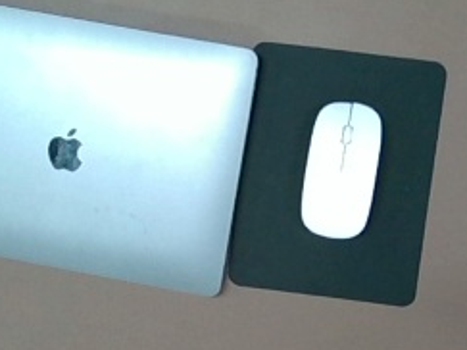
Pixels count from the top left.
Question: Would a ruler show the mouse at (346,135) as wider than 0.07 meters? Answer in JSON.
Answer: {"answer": false}

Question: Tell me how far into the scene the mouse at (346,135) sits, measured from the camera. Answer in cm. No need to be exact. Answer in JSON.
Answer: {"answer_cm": 62}

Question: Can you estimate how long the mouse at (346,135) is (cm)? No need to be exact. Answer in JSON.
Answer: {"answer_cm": 11}

